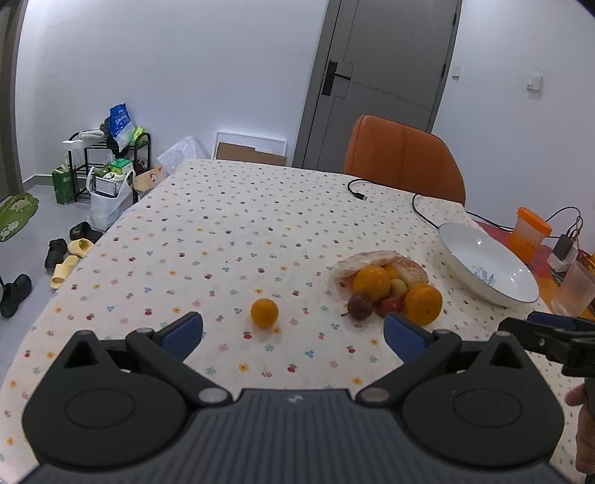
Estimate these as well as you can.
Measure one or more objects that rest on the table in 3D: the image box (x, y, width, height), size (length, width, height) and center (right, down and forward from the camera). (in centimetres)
1. small orange fruit: [250, 298, 29, 30]; [2.2, 1.7, 1.9]; [-2.7, 6.1, 22.3] cm

